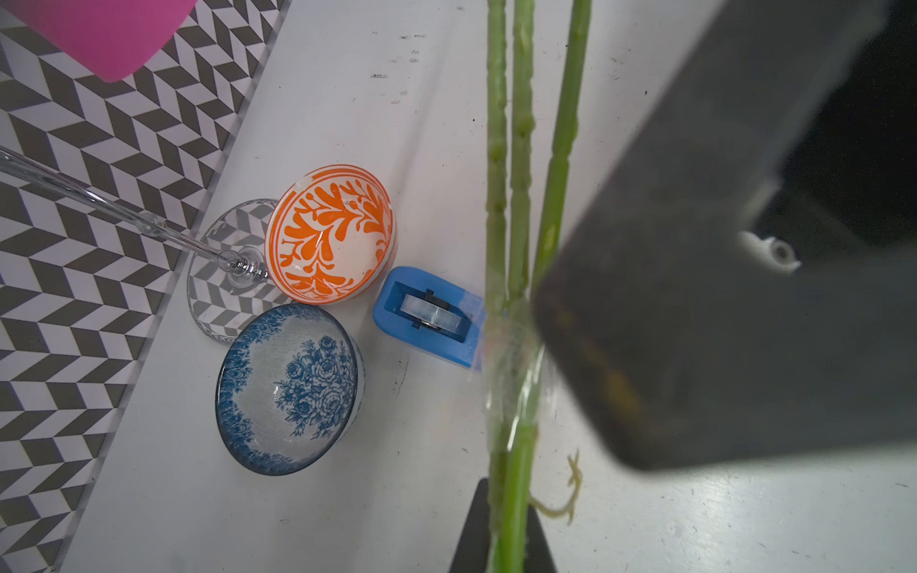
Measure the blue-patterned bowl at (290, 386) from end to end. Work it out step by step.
Real size ≈ 11.8 cm
Edge pixels: (234, 341), (339, 439)
Size in the image = √((339 − 234)² + (439 − 341)²) = 144 px
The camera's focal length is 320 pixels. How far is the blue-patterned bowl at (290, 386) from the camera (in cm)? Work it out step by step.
Distance from the camera = focal length × real size ÷ size in the image = 320 × 11.8 ÷ 144 = 26.2 cm
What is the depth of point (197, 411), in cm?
31.9
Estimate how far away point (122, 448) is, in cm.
32.6
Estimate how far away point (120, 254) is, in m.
0.335
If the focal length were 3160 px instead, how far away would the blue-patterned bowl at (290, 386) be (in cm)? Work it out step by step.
Distance from the camera = focal length × real size ÷ size in the image = 3160 × 11.8 ÷ 144 = 258.9 cm
